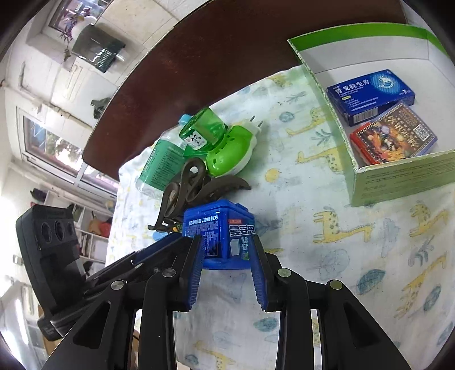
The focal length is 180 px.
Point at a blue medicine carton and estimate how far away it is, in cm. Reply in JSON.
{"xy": [225, 224], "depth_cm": 12.9}
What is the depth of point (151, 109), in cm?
27.6
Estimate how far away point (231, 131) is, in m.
0.188
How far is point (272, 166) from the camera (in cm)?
18.6
